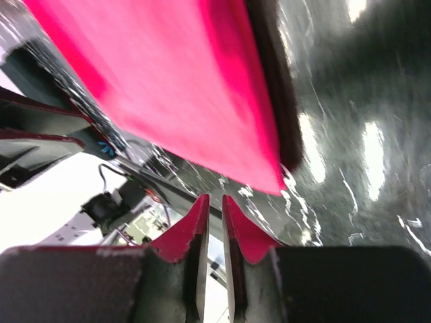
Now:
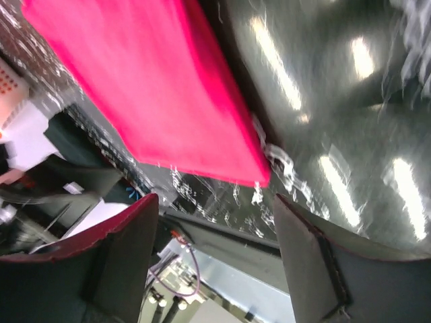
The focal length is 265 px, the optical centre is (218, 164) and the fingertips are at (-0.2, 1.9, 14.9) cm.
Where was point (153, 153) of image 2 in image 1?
[138, 124]
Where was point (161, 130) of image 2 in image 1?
[152, 105]
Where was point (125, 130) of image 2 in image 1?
[103, 90]
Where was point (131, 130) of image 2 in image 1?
[111, 93]
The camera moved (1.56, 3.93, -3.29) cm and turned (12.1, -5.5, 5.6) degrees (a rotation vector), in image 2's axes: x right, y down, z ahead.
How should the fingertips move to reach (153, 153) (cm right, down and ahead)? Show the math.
Match in image 1: (138, 124)
Lens distortion: small
Without the rotation = (138, 124) rotated by (-12.1, 5.5, -5.6) degrees = (165, 187)
Parallax in y = 187 - 153 = 34 px
Pixels from centre = 187 - 164 = 23 px
Depth = (focal length × move down - pixels from centre × move ahead) / parallax = (265 × 3.93 - 23 × (-3.29)) / 34 = (1041.45 - (-75.67)) / 34 = 1117.12 / 34 = 32.9 cm
Right of the camera = (x - centre x) × depth / focal length = (153 - 218) × 32.9 / 265 = -8.1 cm
Down from the camera = (y - centre y) × depth / focal length = (153 - 164) × 32.9 / 265 = -1.4 cm
From the fingertips = (right, down, depth) - fingertips = (-8.1, -1.4, 32.9) - (-0.2, 1.9, 14.9) = (-7.9, -3.3, 18.0) cm
Between the fingers? no
